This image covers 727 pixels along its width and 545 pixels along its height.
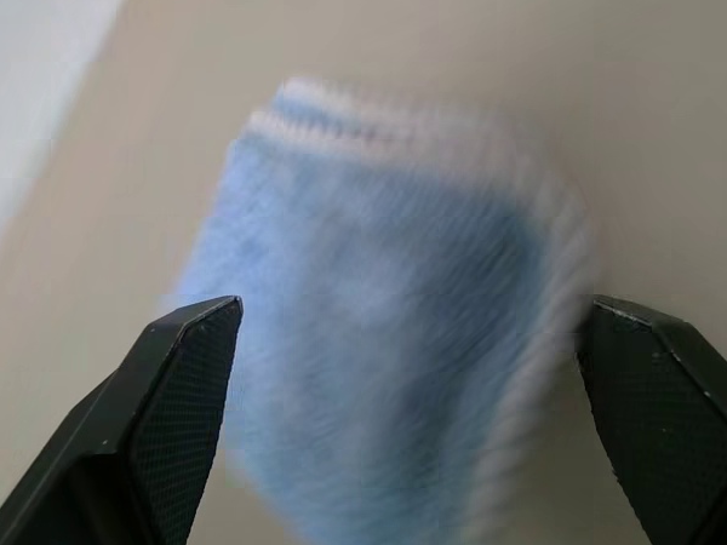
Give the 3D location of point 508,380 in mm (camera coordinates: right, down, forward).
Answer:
(26, 20, 88)

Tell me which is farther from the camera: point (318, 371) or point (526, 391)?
point (318, 371)

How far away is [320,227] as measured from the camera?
126 millimetres

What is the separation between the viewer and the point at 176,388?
0.068 meters

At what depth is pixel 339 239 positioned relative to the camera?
0.120 metres

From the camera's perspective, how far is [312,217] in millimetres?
128

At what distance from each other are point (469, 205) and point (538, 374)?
0.119 feet

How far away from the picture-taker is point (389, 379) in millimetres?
105

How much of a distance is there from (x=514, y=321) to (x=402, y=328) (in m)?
0.025

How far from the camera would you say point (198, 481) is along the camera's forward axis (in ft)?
0.250

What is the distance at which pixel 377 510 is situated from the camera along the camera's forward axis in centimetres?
10.5

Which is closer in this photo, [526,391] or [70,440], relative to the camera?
[70,440]

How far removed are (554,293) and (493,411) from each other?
24 mm

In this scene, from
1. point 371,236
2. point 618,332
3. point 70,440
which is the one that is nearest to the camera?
point 70,440

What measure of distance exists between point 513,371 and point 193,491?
0.058 metres

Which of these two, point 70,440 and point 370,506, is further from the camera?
point 370,506

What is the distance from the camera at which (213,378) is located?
8.5cm

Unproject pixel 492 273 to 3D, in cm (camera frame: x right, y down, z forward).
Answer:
(2.5, 0.0, 9.3)

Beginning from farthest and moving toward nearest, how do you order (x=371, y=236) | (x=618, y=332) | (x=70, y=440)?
(x=371, y=236) > (x=618, y=332) > (x=70, y=440)

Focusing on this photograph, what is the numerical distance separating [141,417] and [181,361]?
1.1cm

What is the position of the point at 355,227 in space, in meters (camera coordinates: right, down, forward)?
(-0.002, -0.011, 0.117)

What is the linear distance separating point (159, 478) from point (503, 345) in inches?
2.39

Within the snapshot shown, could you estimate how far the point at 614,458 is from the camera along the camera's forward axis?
8.0 centimetres
